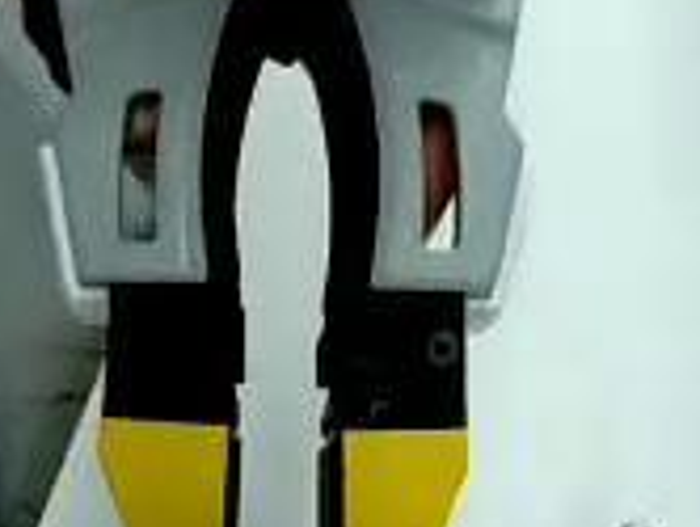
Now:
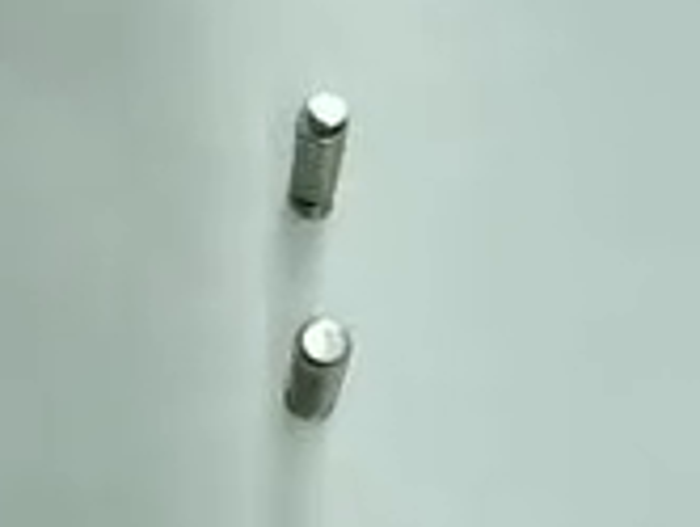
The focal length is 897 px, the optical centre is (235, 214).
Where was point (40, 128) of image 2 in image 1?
hidden
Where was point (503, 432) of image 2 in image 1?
out of view
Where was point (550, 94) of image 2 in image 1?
out of view
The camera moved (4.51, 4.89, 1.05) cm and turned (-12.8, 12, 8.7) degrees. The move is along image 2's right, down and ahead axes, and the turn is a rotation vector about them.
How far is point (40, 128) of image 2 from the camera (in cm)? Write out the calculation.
Match in image 1: hidden, so can't triangulate
Estimated depth ≈ 33.1 cm
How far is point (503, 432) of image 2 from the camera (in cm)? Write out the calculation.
Match in image 1: out of view, so can't triangulate
Estimated depth ≈ 27.8 cm
